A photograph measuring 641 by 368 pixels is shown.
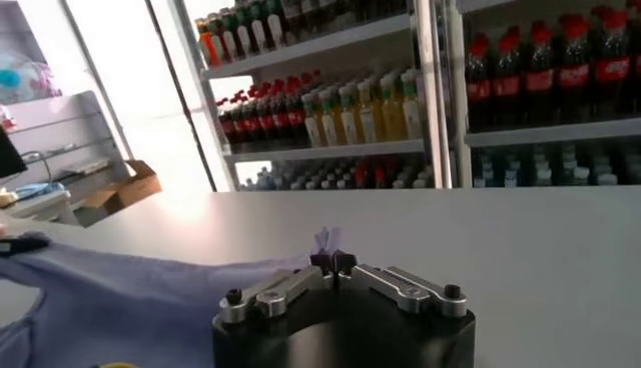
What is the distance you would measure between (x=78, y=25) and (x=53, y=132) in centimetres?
90.9

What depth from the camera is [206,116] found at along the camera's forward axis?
2296 millimetres

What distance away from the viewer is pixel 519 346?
257 mm

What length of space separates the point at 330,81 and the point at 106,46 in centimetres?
217.5

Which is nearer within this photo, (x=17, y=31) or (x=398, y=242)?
(x=398, y=242)

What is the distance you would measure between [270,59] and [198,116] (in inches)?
55.30

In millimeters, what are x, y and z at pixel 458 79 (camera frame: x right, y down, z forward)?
(375, -303, 924)

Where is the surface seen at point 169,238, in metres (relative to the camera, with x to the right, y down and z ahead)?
(-0.283, 0.093, 0.607)

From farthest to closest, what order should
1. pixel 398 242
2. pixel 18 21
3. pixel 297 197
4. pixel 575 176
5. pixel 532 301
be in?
pixel 18 21 > pixel 575 176 > pixel 297 197 > pixel 398 242 > pixel 532 301

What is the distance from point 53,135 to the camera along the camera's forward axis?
9.166ft

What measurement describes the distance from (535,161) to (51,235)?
1308 millimetres

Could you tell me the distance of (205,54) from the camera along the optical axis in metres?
1.34

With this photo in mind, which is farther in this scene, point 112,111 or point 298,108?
point 112,111

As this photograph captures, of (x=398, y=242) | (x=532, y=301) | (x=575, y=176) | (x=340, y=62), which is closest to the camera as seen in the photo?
(x=532, y=301)

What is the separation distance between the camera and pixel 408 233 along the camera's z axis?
1.418 feet

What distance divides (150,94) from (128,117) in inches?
17.46

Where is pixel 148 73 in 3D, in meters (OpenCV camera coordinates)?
(-1.297, -0.847, 2.440)

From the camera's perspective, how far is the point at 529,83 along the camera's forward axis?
84.5 cm

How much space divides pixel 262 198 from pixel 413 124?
0.57m

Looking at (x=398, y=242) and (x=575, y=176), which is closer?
(x=398, y=242)

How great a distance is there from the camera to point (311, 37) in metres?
1.08

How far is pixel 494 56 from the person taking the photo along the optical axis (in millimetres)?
879

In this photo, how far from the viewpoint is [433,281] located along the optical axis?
13.55 inches
